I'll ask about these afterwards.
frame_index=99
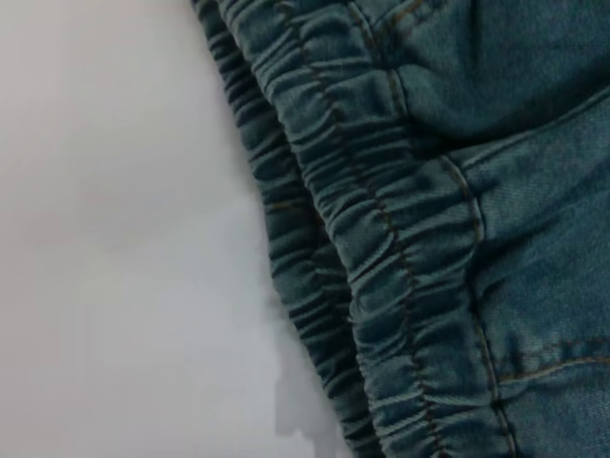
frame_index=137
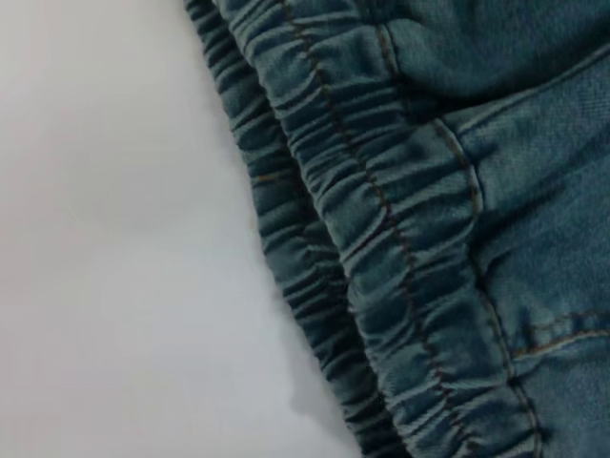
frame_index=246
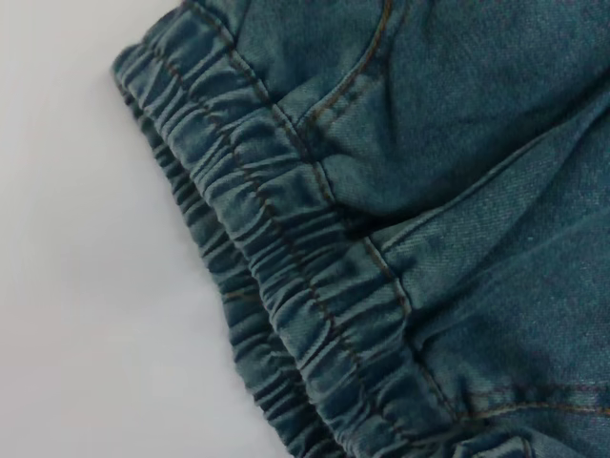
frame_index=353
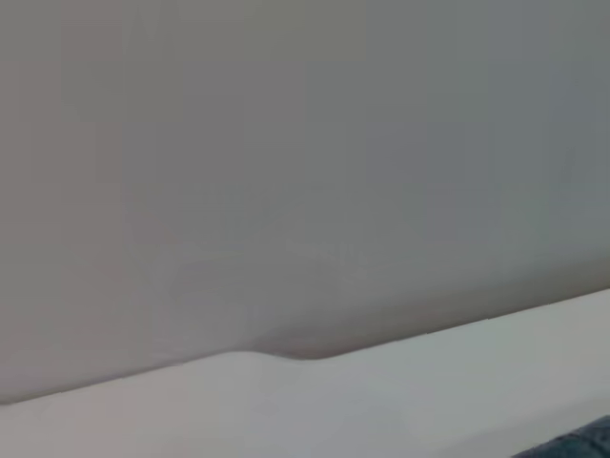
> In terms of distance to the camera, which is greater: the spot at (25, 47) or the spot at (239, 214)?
spot at (239, 214)
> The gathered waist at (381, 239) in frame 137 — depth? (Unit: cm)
17.0
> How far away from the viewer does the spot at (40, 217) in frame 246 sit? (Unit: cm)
24.1
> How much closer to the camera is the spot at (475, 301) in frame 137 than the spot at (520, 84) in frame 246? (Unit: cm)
3.6
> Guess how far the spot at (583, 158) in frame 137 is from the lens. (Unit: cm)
16.7
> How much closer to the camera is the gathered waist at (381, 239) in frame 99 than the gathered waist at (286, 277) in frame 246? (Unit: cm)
2.8
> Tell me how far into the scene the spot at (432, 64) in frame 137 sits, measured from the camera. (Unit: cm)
18.2
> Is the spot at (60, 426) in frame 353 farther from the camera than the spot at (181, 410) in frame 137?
Yes.
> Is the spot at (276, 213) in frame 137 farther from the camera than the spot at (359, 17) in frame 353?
No.
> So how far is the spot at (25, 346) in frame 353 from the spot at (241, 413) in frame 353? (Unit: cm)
12.6
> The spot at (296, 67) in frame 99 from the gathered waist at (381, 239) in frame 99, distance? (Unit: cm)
6.6
